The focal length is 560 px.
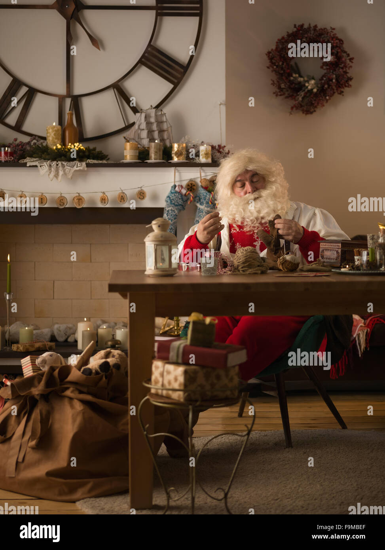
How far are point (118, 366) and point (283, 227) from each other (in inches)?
33.5

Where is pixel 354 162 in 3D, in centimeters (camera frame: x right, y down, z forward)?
(130, -91, 447)

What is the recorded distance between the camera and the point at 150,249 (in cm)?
182

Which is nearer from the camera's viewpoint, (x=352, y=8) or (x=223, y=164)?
(x=223, y=164)

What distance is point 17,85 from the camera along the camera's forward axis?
3.79 meters

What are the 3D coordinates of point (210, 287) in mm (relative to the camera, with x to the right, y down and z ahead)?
(50, 36, 1570)

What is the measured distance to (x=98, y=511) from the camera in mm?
1693

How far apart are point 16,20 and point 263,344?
289 cm

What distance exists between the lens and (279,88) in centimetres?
430

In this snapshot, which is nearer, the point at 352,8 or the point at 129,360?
the point at 129,360

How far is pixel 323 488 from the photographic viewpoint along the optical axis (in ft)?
6.28

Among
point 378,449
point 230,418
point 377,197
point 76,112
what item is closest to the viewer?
point 378,449

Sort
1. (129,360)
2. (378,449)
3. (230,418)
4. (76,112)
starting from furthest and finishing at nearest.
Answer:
(76,112), (230,418), (378,449), (129,360)

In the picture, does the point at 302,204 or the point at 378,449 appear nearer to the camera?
the point at 378,449

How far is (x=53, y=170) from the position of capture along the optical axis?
3.54 metres

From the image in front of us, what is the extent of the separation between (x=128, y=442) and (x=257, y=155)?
170cm

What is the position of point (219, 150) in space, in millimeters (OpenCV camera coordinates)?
(178, -831, 3729)

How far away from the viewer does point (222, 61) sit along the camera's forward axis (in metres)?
3.78

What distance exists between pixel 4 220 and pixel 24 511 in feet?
7.60

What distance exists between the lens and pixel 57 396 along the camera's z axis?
1952 millimetres

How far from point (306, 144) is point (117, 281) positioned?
3.21 meters

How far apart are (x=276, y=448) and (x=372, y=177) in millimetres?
2835

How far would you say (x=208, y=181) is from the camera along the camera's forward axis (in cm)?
360
